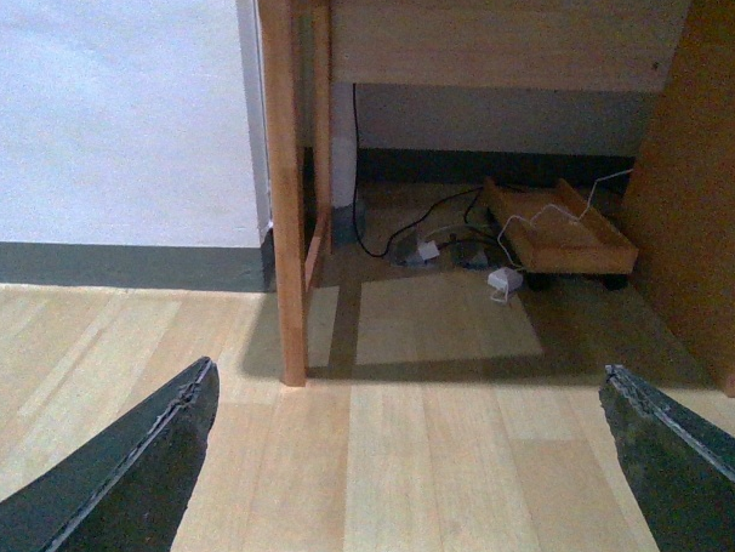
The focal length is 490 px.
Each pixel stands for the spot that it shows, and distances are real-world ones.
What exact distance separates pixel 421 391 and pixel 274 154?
0.449m

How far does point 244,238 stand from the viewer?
3.739ft

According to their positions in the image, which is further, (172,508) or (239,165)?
(239,165)

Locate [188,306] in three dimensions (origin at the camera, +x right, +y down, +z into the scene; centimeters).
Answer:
(-37.2, 6.3, 100.2)

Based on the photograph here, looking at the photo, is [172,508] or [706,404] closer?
[172,508]

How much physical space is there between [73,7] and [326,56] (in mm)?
459

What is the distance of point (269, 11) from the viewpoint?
537 mm

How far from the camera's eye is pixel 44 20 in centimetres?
87.4

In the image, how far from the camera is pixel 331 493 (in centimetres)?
64.6

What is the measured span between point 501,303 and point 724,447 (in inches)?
39.05

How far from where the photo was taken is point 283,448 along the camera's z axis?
0.706 meters

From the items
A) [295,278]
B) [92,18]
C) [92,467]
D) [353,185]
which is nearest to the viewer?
[92,467]

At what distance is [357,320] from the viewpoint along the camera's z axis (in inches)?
37.98

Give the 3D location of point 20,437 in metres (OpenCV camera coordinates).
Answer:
(-0.515, 0.239, 0.707)

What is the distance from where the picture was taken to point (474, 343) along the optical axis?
0.922m

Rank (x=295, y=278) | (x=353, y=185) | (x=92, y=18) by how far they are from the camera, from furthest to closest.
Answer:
(x=353, y=185) > (x=92, y=18) > (x=295, y=278)

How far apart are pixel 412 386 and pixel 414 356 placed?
0.256 ft

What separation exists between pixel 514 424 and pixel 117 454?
76.2cm

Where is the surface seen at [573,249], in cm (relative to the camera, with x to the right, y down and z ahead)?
(45.4, -5.9, 106.9)

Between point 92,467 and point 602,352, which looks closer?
point 92,467

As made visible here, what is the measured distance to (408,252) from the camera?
1.214 metres

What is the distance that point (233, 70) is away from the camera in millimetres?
939

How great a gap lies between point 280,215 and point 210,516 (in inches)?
15.80
